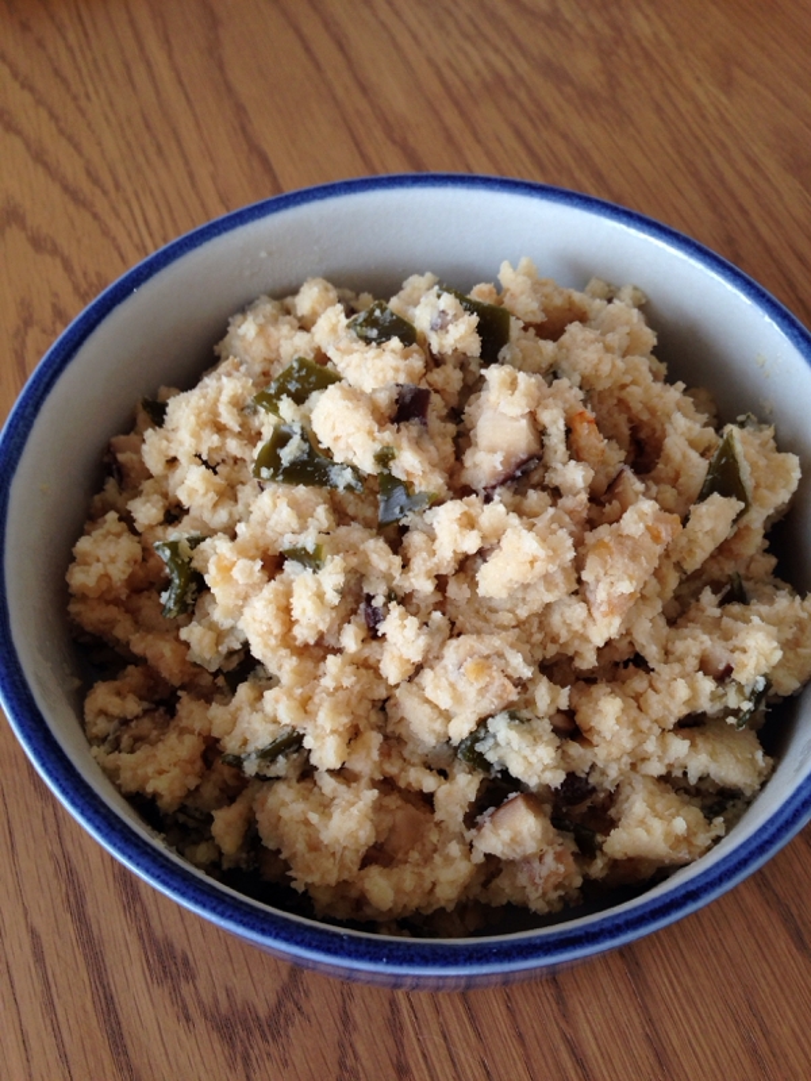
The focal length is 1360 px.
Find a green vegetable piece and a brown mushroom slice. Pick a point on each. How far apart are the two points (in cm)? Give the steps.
Green vegetable piece: at (302, 462), depth ≈ 25.8 cm
Brown mushroom slice: at (515, 828), depth ≈ 23.9 cm
Gap across the image ≈ 7.6 cm
Depth gap = 25.8 - 23.9 = 1.9 cm
Distance = √(gap across the image² + depth gap²) = √(7.6² + 1.9²) = 7.8 cm
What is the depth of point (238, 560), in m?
0.25
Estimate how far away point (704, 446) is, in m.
0.27
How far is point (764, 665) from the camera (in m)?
0.24
